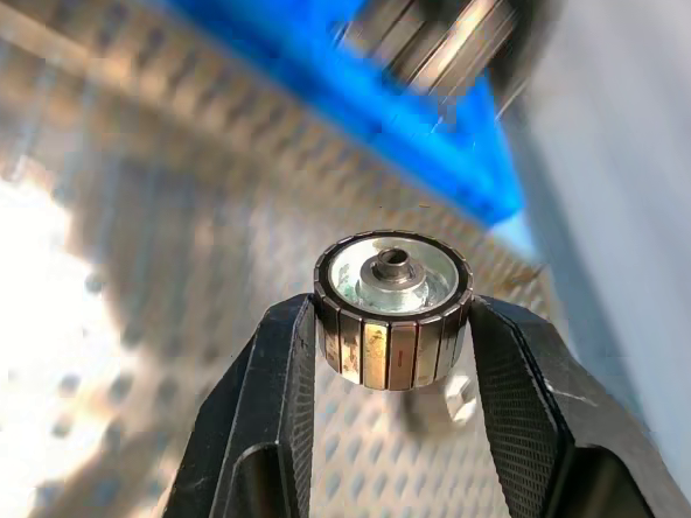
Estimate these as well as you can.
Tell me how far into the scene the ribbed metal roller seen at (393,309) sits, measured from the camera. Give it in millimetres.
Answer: 94 millimetres
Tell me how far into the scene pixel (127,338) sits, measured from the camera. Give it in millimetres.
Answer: 149 millimetres
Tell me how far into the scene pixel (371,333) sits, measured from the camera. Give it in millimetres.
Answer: 91 millimetres
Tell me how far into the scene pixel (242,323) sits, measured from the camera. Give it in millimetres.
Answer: 185 millimetres
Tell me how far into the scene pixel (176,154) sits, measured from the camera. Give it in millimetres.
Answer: 193 millimetres
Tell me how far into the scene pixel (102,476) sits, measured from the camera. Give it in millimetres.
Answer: 126 millimetres
